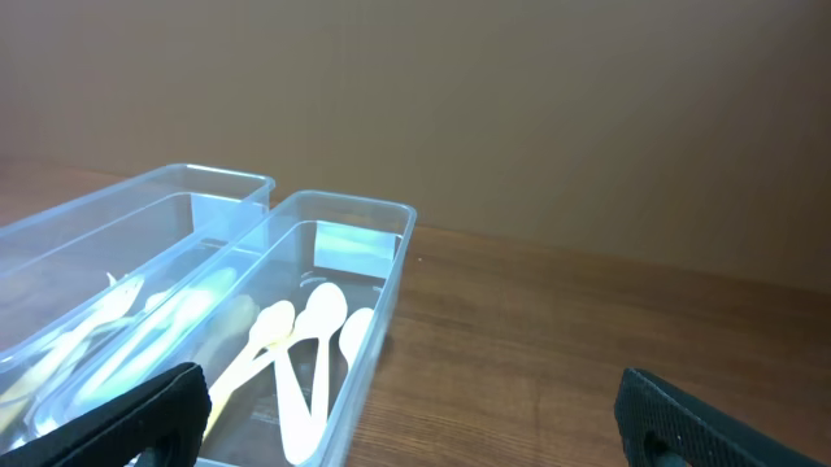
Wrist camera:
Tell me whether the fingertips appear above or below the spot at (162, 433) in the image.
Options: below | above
above
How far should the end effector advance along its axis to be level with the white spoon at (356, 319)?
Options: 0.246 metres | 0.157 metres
0.246 metres
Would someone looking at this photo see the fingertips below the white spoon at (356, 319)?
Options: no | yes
yes
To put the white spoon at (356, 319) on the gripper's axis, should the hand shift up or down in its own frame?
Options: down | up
down
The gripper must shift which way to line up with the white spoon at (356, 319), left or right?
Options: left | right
left
